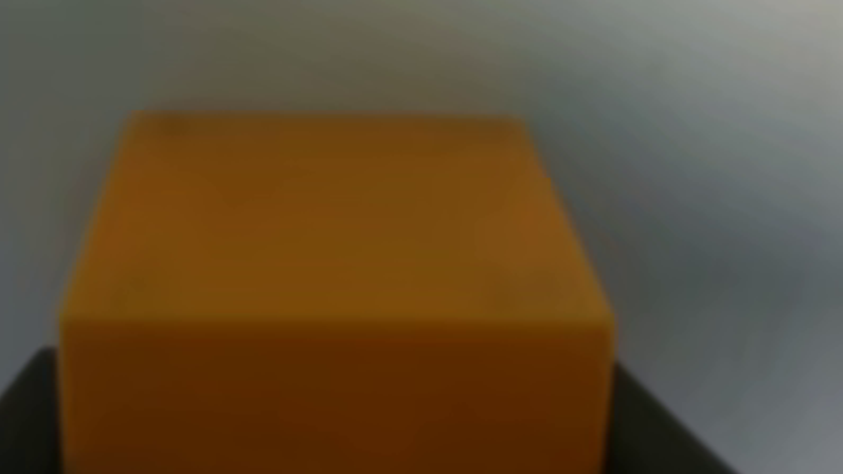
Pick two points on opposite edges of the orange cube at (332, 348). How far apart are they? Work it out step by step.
Real size ≈ 4.1 cm
Opposite edges: (60, 348), (613, 348)
Apparent size = 613 − 60 = 553 px
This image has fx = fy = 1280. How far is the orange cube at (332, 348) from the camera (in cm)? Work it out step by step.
Depth = focal length × real size / apparent size = 1280 × 4.1 / 553 = 9.5 cm
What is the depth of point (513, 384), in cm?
9.6
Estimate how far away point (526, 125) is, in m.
0.130
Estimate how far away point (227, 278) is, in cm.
9.9
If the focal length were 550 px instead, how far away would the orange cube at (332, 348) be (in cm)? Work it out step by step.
Depth = focal length × real size / apparent size = 550 × 4.1 / 553 = 4.1 cm
